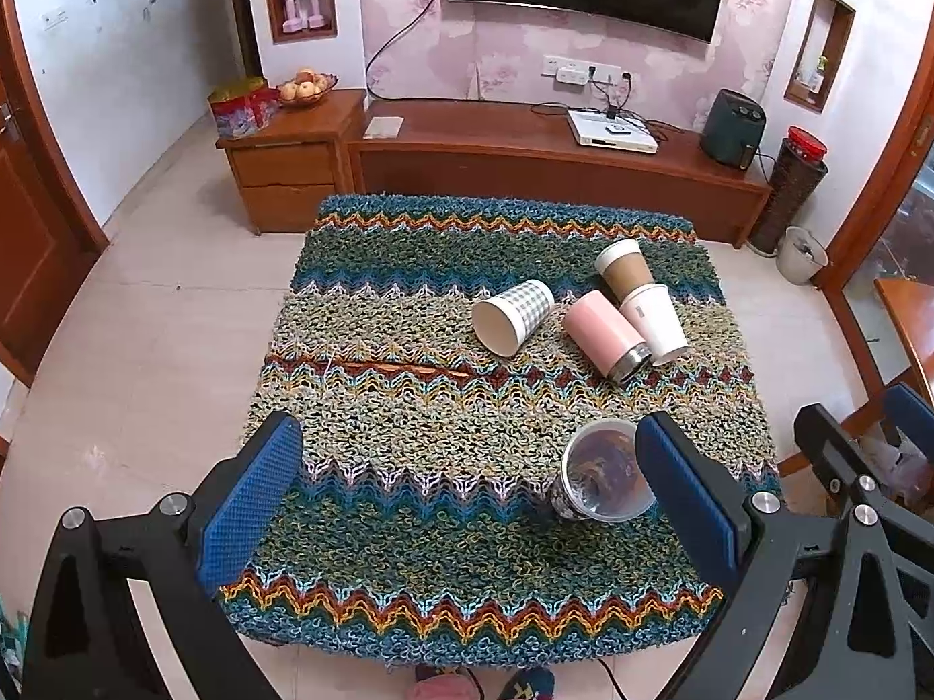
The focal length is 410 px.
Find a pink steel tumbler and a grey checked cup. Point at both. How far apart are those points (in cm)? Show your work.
Pink steel tumbler: at (606, 335), depth ≈ 45.2 cm
Grey checked cup: at (512, 315), depth ≈ 45.0 cm
Offset in the image plane ≈ 11.2 cm
Depth offset = 45.2 − 45.0 = 0.2 cm
Distance = √(offset in the image plane² + depth offset²) = √(11.2² + 0.2²) = 11.2 cm
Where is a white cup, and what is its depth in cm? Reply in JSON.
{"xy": [655, 322], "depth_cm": 46.5}
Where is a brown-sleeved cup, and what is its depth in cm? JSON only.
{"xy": [625, 268], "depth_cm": 52.0}
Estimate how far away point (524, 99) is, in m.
1.620
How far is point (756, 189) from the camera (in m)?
1.390
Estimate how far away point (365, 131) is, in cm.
143.7
